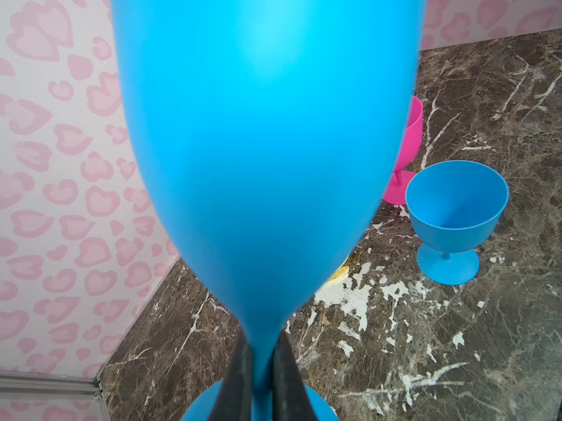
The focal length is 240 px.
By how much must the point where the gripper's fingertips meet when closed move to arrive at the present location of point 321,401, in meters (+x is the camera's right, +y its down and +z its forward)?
(0.036, 0.071, 0.071)

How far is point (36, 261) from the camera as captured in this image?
0.465 metres

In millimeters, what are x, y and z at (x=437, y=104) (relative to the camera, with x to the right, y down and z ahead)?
(333, -215, 540)

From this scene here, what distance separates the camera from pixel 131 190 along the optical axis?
573 mm

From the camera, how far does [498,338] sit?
12.56 inches

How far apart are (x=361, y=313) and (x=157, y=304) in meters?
0.523

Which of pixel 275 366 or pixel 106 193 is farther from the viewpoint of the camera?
pixel 106 193

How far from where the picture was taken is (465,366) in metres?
0.318

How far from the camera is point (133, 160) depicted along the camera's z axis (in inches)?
22.19

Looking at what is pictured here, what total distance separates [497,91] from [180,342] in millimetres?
812

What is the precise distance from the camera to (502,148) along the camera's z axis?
43.4 cm

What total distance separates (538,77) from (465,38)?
0.260m

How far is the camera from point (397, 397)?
328mm

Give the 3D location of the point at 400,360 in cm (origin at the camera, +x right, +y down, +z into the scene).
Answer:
(16.4, 19.6, 34.6)

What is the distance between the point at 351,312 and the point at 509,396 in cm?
18.5

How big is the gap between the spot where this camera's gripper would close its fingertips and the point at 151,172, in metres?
0.074

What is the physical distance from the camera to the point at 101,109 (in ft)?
1.626

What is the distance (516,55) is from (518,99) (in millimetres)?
122

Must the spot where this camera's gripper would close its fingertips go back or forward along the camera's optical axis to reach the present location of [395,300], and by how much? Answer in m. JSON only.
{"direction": "forward", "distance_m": 0.292}

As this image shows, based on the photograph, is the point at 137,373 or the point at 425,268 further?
the point at 137,373

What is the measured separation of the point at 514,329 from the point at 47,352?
0.885 metres

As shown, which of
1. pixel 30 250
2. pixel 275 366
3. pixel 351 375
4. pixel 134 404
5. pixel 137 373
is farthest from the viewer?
pixel 137 373

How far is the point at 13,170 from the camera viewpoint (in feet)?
1.355

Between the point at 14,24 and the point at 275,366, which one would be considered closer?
the point at 275,366

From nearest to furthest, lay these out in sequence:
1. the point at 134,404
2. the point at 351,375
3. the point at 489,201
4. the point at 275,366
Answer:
the point at 275,366
the point at 489,201
the point at 351,375
the point at 134,404

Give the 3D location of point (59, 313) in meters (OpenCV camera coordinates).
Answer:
(-0.529, 0.228, 0.516)

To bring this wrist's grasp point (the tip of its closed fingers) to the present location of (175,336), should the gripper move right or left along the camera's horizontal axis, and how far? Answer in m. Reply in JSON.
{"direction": "left", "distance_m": 0.241}
